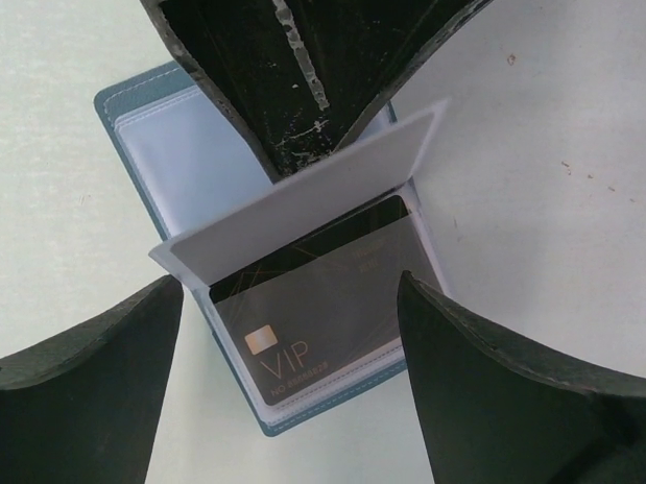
true length of the black credit card: 8.4 cm
viewer distance to the blue card holder: 16.2 cm
the black credit card camera depth: 17.5 cm
the black credit card width estimate: 5.6 cm
true distance the black credit card at (x=306, y=306) to the blue card holder at (x=195, y=171): 6.6 cm
